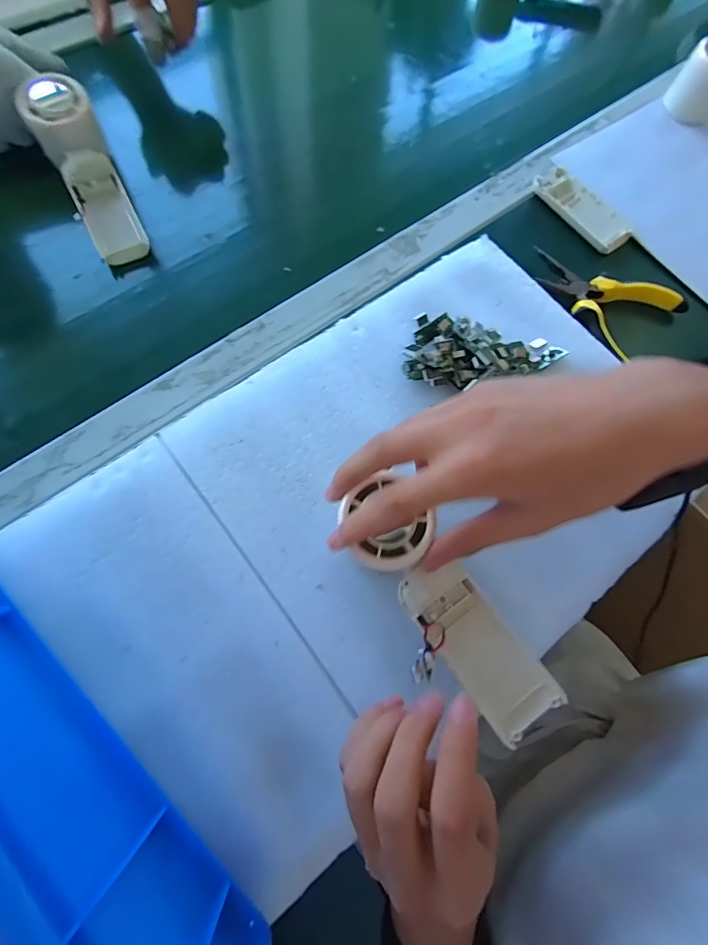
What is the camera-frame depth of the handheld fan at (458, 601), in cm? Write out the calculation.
Edges: (348, 492), (524, 739)
Real size parallel to the image plane ≈ 17.3 cm
Apparent size = √((524 − 348)² + (739 − 492)²) = 303 px
Focal length ≈ 440 px
Depth = focal length × real size / apparent size = 440 × 17.3 / 303 = 25.1 cm
